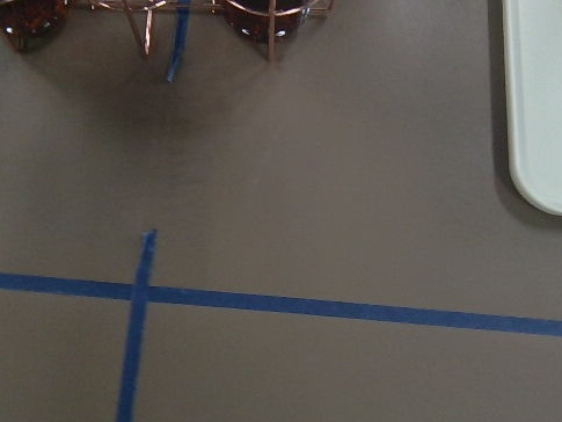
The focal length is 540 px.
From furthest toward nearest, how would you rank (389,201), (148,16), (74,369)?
(148,16)
(389,201)
(74,369)

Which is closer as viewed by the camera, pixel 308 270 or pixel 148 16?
pixel 308 270

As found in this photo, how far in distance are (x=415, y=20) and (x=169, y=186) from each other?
219 millimetres

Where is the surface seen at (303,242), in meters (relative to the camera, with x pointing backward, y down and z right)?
(-0.353, 0.021, 0.014)

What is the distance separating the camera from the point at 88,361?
1.083 ft

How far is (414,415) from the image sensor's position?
0.326m

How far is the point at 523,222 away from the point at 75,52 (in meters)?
0.331

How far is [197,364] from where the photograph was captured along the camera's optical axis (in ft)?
1.086

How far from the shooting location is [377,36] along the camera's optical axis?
1.296ft

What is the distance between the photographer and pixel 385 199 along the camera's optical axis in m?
0.362

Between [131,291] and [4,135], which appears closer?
[131,291]

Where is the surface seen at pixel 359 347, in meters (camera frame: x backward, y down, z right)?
(-0.336, 0.085, 0.049)

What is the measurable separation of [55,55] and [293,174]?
188 mm

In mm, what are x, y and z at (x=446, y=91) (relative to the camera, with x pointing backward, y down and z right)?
(-385, -87, 120)

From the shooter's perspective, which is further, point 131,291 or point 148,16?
point 148,16

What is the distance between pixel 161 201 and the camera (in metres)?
0.357

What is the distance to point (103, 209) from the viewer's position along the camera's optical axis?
1.165 feet

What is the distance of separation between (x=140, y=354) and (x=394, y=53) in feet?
0.885

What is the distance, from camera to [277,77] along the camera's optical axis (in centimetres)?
38.4

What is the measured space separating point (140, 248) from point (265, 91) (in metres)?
0.138

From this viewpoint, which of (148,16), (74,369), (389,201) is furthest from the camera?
(148,16)

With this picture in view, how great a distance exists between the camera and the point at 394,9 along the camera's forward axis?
40.2 centimetres

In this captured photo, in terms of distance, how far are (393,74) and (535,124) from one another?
106 mm
